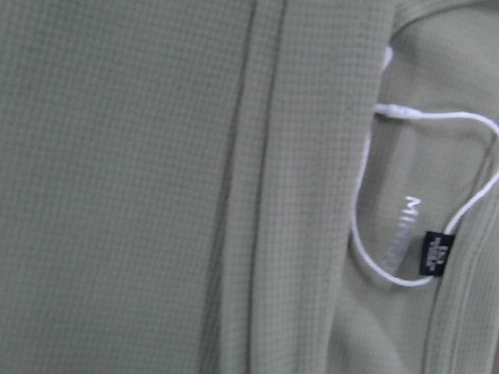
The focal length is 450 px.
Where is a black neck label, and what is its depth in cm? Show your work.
Location: (437, 243)
Endpoints: (430, 275), (440, 234)
Span in pixels = √((440 - 430)² + (275 - 234)²) = 42 px
Real span ≈ 1.4 cm
Distance from the camera = focal length · real span / span in pixels = 450 · 1.4 / 42 = 15.0 cm
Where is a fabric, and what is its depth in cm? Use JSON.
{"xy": [193, 313], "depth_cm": 13.7}
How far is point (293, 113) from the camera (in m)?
0.131
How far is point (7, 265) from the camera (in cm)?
12.6
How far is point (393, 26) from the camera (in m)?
0.136
